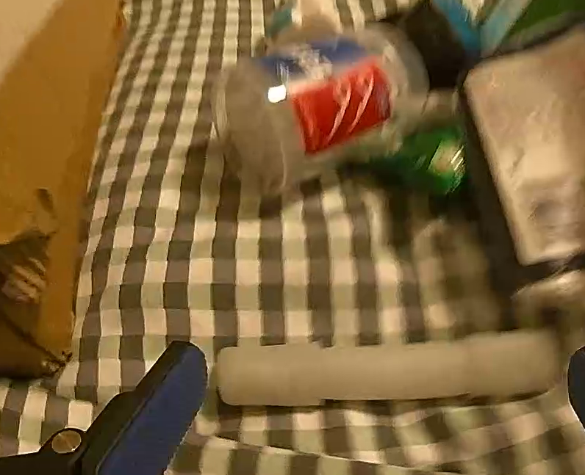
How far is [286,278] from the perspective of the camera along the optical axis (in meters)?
0.18

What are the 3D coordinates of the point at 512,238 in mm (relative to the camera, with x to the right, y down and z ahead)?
(81, 1, 153)

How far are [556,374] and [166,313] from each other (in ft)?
0.49

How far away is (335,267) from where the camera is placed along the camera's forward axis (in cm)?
18.0

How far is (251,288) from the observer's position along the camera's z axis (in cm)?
17.5

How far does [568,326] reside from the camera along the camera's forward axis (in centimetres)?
14.9

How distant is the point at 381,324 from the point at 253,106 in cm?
9.7

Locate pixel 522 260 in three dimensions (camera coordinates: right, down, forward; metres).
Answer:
(0.082, 0.009, 0.148)

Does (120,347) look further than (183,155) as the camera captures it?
No

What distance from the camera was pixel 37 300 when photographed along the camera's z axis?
141 millimetres

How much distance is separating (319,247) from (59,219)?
0.358 ft

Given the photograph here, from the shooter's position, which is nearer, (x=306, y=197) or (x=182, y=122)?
(x=306, y=197)

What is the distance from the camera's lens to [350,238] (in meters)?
0.19

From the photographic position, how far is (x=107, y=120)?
244 millimetres

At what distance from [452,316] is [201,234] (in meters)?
0.11

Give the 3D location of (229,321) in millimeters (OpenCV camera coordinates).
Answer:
(-24, 32, 169)

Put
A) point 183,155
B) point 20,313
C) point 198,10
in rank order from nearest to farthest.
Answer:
point 20,313, point 183,155, point 198,10

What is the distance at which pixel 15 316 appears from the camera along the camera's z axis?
0.13 m

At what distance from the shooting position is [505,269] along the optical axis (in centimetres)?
15.1

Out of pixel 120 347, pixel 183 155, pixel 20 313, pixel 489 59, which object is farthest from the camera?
pixel 183 155

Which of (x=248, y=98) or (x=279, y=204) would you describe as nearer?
(x=248, y=98)

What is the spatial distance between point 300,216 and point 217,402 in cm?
8.4

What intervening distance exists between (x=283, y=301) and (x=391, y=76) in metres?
0.11
